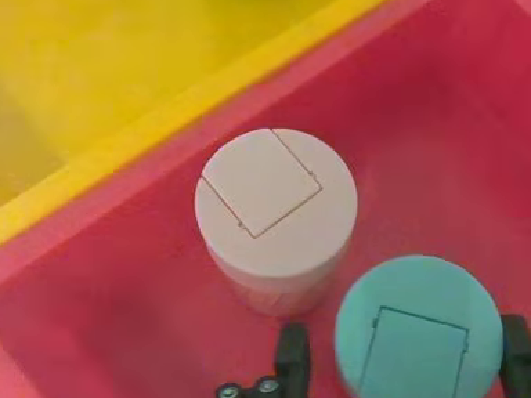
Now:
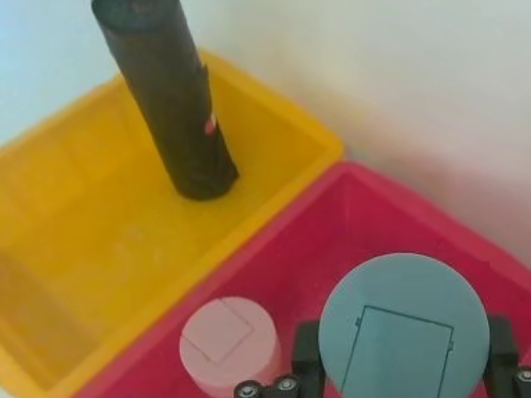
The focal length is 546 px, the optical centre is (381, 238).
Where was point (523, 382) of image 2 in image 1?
on the gripper
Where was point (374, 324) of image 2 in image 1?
moved
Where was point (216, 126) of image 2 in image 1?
out of view
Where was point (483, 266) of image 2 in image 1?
out of view
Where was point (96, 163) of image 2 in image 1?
out of view
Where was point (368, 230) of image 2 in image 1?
[480, 72]
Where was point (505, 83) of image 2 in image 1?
out of view
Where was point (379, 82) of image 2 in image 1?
out of view
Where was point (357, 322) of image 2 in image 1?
moved
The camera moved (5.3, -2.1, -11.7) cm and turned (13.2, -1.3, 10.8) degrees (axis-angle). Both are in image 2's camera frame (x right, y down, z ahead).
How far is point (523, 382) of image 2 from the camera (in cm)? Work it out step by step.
Same point in image 1: it moves with the camera, so can't triangulate
Depth ≈ 15.0 cm
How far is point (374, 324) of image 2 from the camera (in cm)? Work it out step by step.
Same point in image 1: it moved, so can't triangulate
Depth ≈ 15.6 cm
